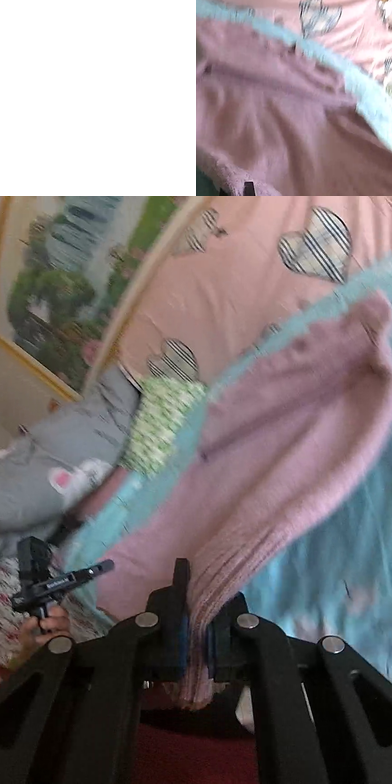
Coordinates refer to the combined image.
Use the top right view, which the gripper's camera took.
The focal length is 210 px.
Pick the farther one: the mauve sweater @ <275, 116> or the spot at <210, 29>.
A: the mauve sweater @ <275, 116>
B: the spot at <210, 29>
B
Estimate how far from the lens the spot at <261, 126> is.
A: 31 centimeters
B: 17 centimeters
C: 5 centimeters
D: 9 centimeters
A
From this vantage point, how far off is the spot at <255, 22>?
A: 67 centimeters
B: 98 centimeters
A
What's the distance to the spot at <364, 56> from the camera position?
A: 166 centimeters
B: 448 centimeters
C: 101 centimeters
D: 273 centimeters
C
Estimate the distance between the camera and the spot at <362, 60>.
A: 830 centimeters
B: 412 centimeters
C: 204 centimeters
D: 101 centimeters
D
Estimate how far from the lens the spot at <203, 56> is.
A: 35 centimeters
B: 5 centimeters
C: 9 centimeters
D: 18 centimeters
A
